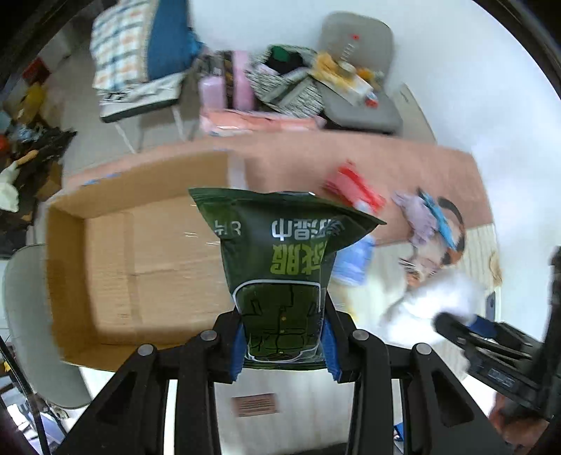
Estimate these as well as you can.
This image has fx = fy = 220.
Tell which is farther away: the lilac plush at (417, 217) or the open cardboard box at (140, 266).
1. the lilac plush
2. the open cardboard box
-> 1.
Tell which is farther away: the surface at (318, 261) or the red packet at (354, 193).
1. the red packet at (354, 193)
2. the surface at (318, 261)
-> 1.
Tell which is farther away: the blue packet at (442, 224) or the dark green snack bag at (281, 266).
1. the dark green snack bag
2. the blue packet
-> 2.
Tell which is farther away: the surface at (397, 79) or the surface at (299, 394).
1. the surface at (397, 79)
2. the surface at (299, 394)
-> 1.
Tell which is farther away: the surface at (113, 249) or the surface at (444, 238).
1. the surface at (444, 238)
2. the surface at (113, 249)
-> 1.
